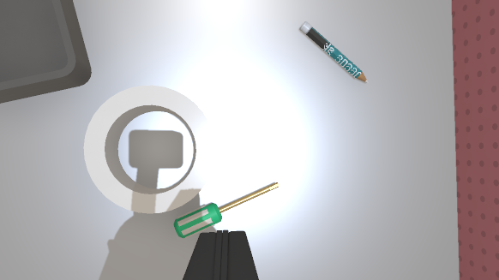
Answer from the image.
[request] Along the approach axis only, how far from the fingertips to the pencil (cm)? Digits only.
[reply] 27.3
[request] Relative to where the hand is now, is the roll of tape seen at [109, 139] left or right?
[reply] left
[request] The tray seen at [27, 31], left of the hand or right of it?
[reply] left
